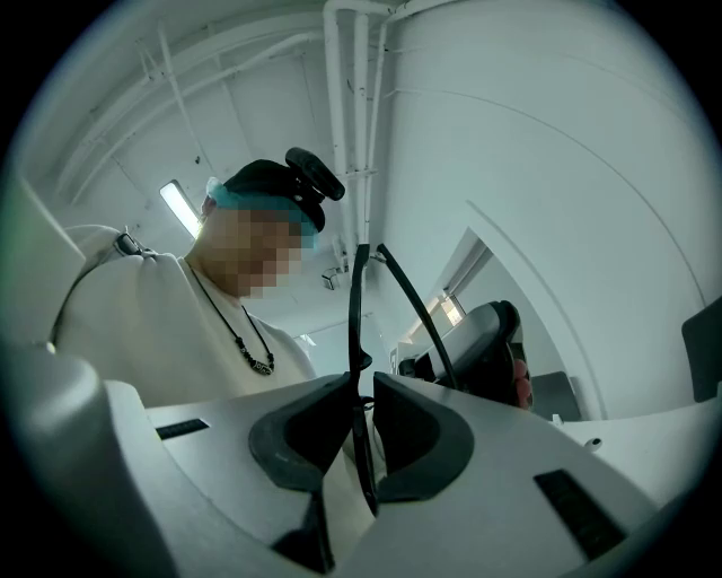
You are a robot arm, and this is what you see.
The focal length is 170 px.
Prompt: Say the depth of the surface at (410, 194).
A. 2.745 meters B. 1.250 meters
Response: B

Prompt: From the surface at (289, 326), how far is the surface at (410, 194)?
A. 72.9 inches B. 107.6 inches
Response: B

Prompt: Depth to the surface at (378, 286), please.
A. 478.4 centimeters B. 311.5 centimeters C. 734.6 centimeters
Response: B

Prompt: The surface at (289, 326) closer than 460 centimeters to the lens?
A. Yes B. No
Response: A

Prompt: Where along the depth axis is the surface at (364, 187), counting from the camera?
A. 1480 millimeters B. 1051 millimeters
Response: A

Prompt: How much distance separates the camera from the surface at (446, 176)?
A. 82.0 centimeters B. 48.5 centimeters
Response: A

